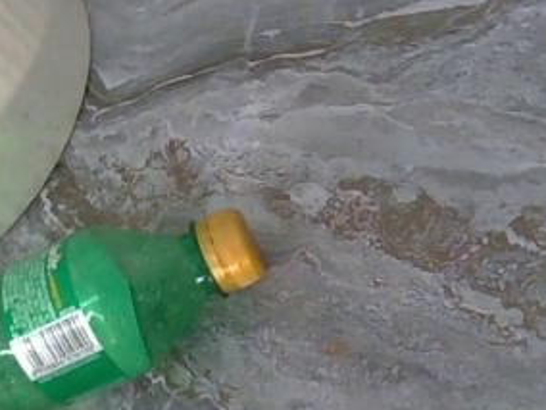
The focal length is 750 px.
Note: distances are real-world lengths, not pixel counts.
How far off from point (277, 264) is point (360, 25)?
110mm

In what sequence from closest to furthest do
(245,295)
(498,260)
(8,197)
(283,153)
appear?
(498,260) < (245,295) < (283,153) < (8,197)

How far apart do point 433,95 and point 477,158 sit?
0.04 metres

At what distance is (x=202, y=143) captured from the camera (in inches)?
13.52

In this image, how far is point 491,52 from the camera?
0.30m

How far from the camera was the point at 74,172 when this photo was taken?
371 millimetres

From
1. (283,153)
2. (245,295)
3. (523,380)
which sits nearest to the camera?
(523,380)

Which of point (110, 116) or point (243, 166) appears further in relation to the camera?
point (110, 116)

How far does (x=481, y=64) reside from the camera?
0.988 ft

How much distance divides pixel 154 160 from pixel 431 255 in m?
0.14

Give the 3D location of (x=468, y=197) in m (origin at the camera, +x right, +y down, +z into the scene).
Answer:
(0.070, -0.002, 0.279)

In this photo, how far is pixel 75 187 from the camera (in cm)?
36.6

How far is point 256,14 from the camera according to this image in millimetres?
362

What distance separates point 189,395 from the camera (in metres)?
0.29

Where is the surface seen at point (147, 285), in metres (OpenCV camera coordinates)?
(-0.046, 0.030, 0.273)

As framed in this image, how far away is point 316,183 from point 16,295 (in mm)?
125

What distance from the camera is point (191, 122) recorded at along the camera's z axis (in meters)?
0.35

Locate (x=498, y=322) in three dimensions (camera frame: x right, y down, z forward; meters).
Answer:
(0.076, 0.040, 0.255)

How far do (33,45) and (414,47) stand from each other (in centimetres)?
17.1

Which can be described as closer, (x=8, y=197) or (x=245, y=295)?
(x=245, y=295)

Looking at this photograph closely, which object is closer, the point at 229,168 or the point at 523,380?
the point at 523,380

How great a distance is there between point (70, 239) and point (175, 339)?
5.6 centimetres

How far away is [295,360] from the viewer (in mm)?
279
